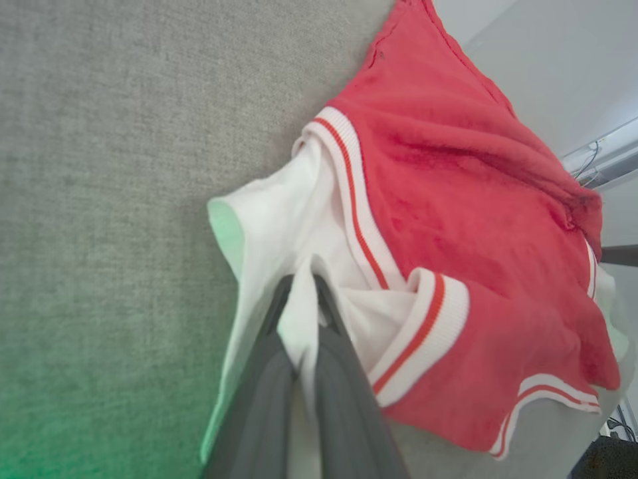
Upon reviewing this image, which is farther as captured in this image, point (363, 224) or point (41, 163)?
point (363, 224)

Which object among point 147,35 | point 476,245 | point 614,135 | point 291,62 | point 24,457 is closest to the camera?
point 24,457

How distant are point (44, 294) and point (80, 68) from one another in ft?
0.200

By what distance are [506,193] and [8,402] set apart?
26.1cm

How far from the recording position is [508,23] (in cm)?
71.6

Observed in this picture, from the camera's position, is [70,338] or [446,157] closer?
[70,338]

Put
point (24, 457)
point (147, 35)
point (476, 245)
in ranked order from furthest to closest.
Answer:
1. point (476, 245)
2. point (147, 35)
3. point (24, 457)

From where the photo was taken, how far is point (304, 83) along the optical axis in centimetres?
13.2

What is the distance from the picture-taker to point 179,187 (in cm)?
8.9

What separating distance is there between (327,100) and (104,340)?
11.8cm

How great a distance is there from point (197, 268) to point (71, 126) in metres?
0.048

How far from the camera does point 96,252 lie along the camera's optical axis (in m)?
0.074

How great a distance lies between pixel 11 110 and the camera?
0.232ft

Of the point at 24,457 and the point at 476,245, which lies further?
the point at 476,245

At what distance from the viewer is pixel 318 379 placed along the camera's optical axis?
0.066m

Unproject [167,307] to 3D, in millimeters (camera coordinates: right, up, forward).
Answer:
(-38, -17, 81)

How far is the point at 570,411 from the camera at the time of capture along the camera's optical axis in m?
0.228

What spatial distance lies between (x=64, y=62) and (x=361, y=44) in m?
0.141

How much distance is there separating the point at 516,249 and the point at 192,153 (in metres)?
0.201

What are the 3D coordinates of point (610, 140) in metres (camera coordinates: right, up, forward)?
(0.855, 0.290, 0.942)

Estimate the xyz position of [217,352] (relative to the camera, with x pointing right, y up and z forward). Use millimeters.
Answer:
(-27, -30, 86)

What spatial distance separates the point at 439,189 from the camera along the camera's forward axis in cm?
16.9

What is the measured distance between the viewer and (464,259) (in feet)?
0.522
